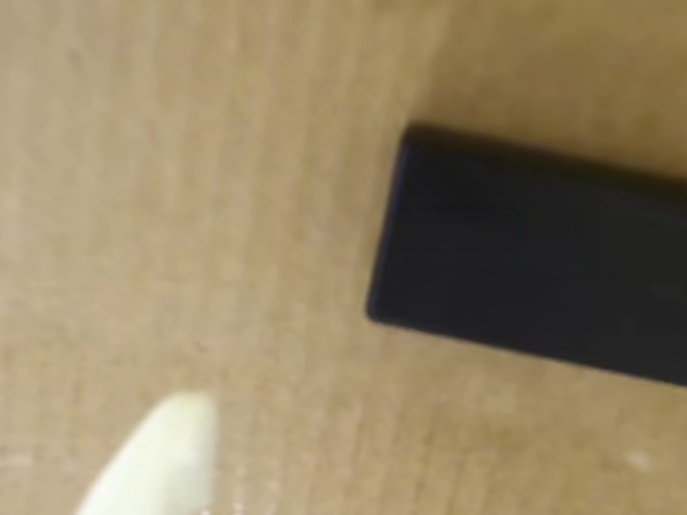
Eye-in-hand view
Operator: Report the point-to-point distance between the block located at 558,258 and the point at 376,384.
a: 5.8 cm b: 3.4 cm c: 2.0 cm
Robot: b
Operator: How far away from the viewer does the block located at 558,258 sit?
a: 14.3 cm b: 8.4 cm
Robot: a
Operator: For this image, determine the depth of the point at 476,161.
a: 9.0 cm b: 14.0 cm
Robot: b
Operator: How far is the point at 327,466 to the point at 504,322?
a: 3.8 cm b: 2.5 cm
Robot: a
Operator: distance from camera to the point at 528,107?
a: 15.4 cm b: 23.2 cm
Robot: a
Operator: How much distance separates the camera from the point at 666,387?
a: 33.1 cm b: 16.8 cm c: 23.6 cm d: 11.9 cm
Robot: b
